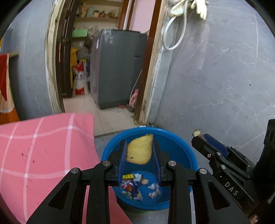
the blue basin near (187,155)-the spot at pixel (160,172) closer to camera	spot at pixel (160,172)
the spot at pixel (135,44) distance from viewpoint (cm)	88.6
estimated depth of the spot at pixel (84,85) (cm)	133.7
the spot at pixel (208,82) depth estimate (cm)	50.0
